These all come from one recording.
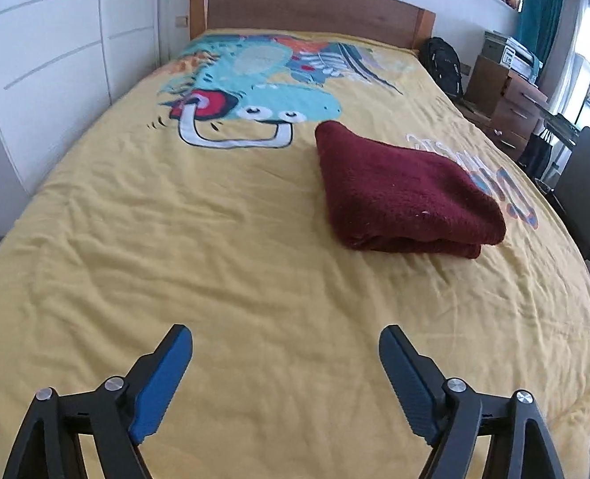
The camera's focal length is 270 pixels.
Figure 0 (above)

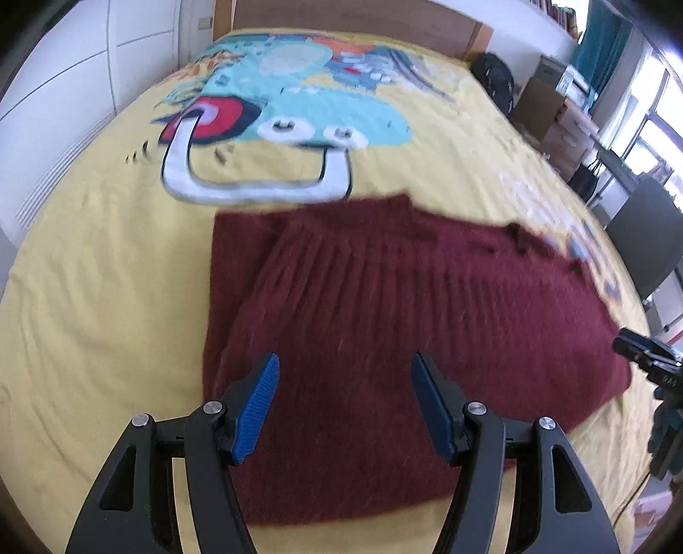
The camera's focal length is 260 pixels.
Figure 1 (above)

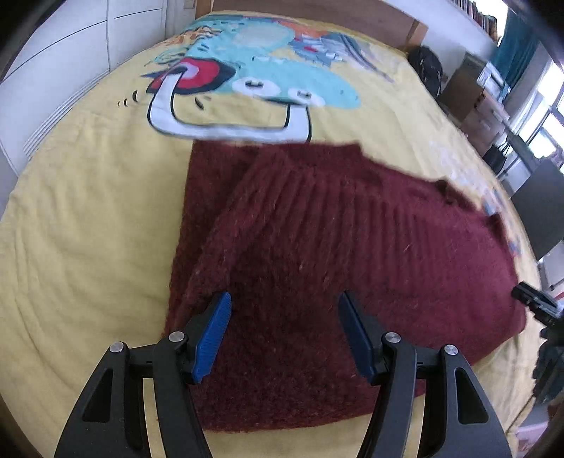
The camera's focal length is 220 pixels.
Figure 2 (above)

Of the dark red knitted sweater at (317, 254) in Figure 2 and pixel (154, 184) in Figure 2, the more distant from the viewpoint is pixel (154, 184) in Figure 2.
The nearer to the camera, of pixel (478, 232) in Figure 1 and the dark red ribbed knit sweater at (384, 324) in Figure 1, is the dark red ribbed knit sweater at (384, 324) in Figure 1.
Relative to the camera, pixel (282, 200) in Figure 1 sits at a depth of 24 centimeters.
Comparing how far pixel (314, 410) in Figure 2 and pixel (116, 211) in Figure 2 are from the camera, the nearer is pixel (314, 410) in Figure 2.
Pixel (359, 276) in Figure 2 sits 15 centimeters from the camera.
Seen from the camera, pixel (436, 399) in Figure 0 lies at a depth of 6 centimeters.
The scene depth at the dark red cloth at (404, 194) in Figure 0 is 31 centimeters.
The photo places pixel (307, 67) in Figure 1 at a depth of 59 centimeters.
